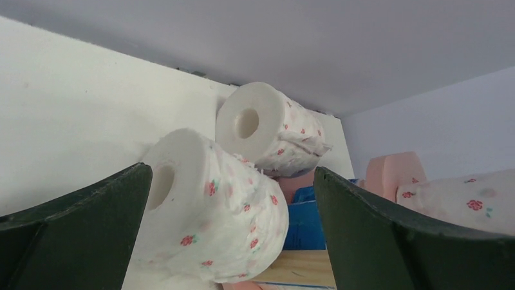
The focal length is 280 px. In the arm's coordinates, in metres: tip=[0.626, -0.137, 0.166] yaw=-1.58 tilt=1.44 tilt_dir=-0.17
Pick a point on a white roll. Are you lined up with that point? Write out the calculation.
White roll: at (269, 131)
Where the gripper would land if lowered straight down: (95, 209)
Offset right in the image ≈ 0.133 m
Offset up in the image ≈ 0.102 m
Image right, in the arm's axes = (cos(yaw), sin(yaw)) = (cos(-1.58), sin(-1.58)) = (-0.009, -1.000)
Image up, in the arm's axes = (-sin(yaw), cos(yaw)) = (1.000, -0.009)
Move = offset right * image right + offset up * image up = 0.133 * (-0.009, -1.000) + 0.102 * (1.000, -0.009) = (0.101, -0.134) m
Target = tip + move = (0.626, -0.137) + (0.101, -0.134) = (0.727, -0.271) m
Distance to move = sqrt(0.101^2 + (-0.134)^2) = 0.168 m
Lined up (within 0.02 m)? 0.168 >= 0.02, so no
